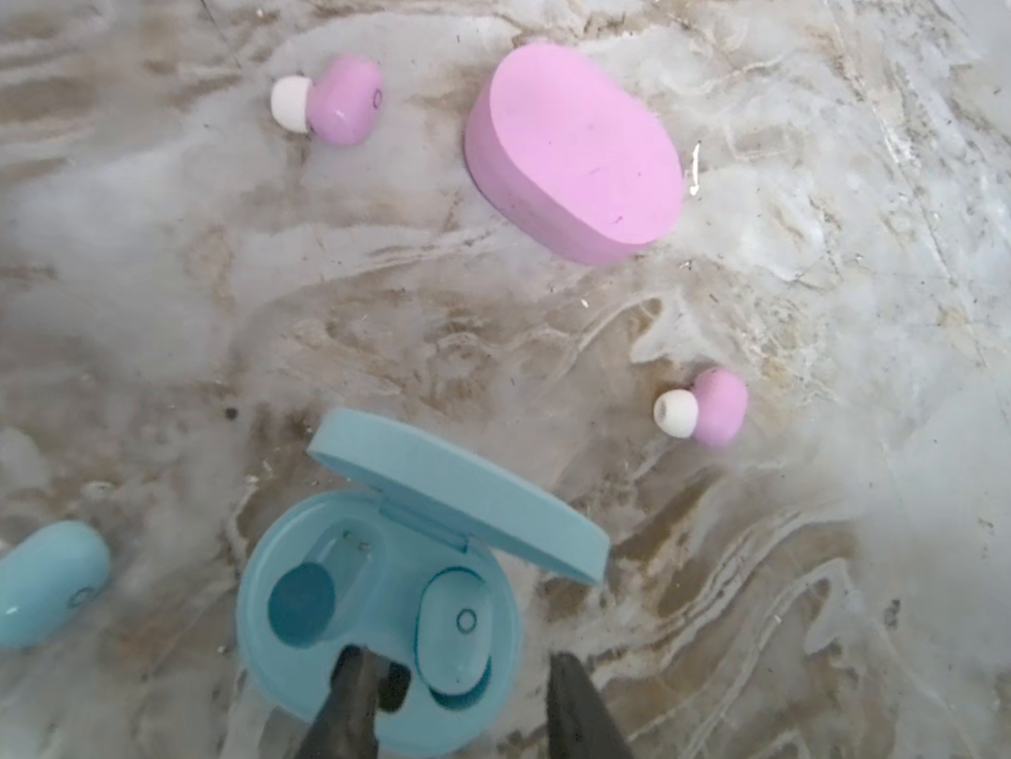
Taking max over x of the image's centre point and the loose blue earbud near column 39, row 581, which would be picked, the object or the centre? The centre.
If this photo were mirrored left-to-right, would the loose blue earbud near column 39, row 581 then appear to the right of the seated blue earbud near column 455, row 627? Yes.
